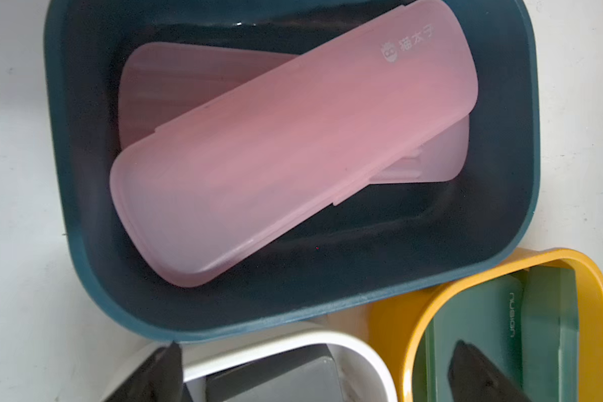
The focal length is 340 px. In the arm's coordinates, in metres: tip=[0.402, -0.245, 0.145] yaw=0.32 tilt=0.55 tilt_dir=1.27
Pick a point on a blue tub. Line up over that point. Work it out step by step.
Blue tub: at (59, 83)
Going straight down, the gripper lands at: (249, 246)
Gap right in the image ≈ -0.080 m
Gap up in the image ≈ 0.081 m
Image right, in the arm's axes = (cos(yaw), sin(yaw)) = (cos(0.32), sin(0.32)) = (0.949, 0.315)
Image up, in the arm's axes = (-sin(yaw), cos(yaw)) = (-0.315, 0.949)
Move = gap right × image right + gap up × image up = -0.080 × (0.949, 0.315) + 0.081 × (-0.315, 0.949) = (-0.101, 0.052) m
Target = tip + move = (0.402, -0.245) + (-0.101, 0.052) = (0.301, -0.193) m
Length of the move = √((-0.101)² + 0.052²) = 0.114 m
Already lined up (within 0.02 m)? 0.114 ≥ 0.02, so no
